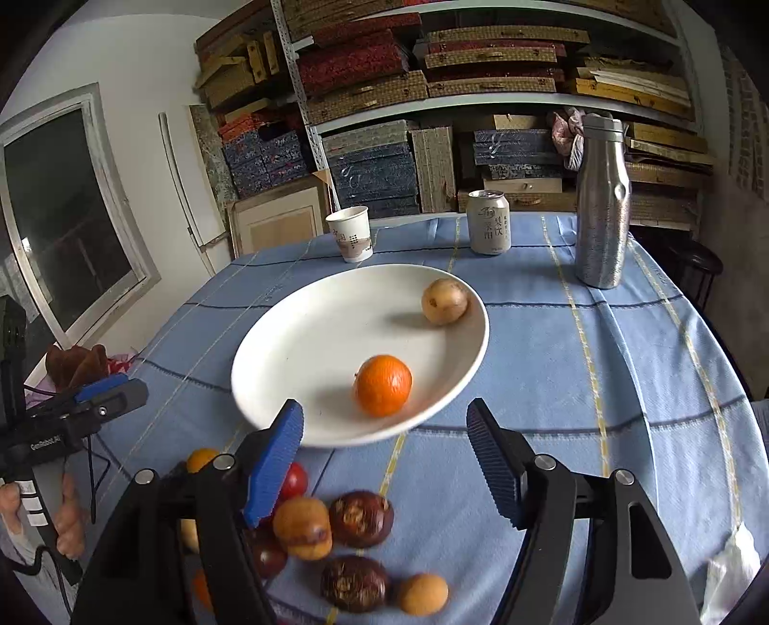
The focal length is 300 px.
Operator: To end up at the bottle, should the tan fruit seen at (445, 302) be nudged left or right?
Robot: right
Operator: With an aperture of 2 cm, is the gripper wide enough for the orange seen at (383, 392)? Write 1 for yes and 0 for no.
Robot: 0
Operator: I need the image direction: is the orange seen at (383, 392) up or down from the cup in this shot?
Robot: down
